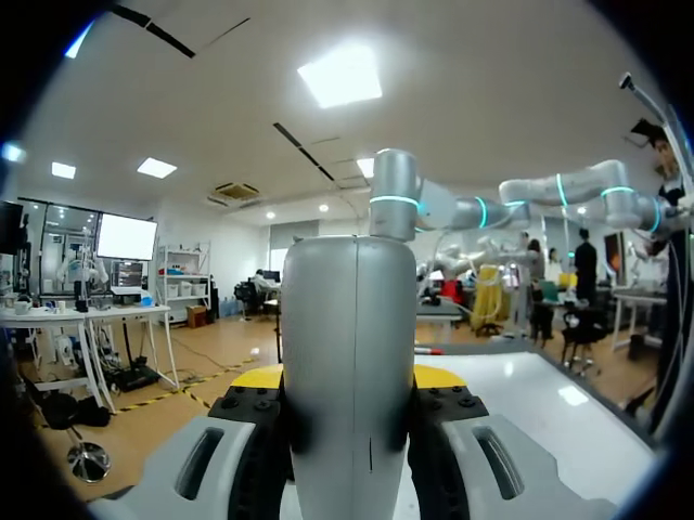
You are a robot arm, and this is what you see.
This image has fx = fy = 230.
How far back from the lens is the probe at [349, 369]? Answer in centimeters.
7.0 cm
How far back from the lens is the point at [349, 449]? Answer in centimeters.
6.5 cm
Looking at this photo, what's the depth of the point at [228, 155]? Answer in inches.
98.0 in
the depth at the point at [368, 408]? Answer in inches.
2.7 in
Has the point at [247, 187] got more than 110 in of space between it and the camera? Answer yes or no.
yes
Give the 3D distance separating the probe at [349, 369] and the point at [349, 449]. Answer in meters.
0.033 m
